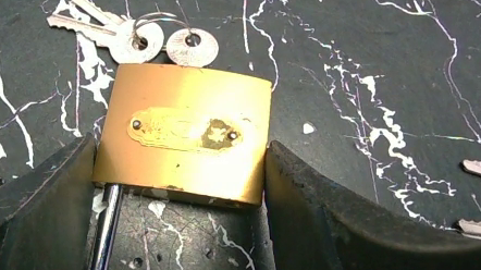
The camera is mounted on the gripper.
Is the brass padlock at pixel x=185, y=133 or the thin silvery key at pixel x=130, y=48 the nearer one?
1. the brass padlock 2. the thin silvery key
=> 1. the brass padlock
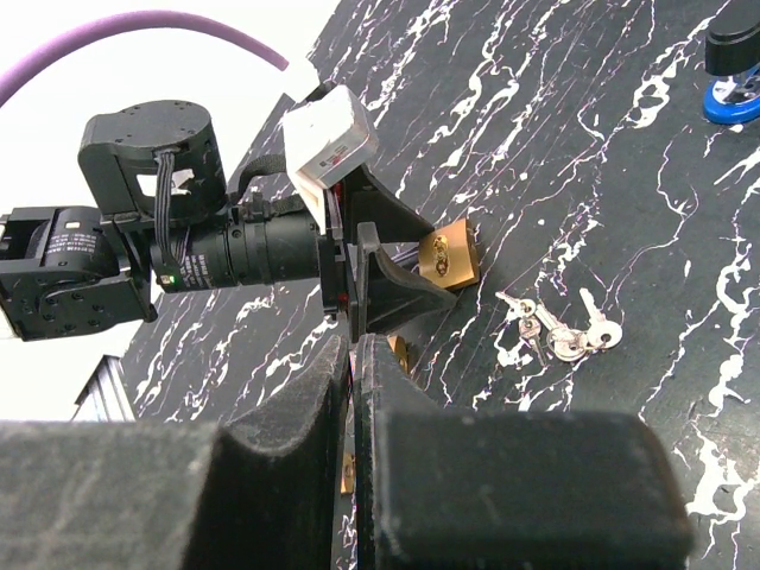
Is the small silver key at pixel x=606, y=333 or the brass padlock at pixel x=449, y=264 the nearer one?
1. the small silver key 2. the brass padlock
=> 1. the small silver key
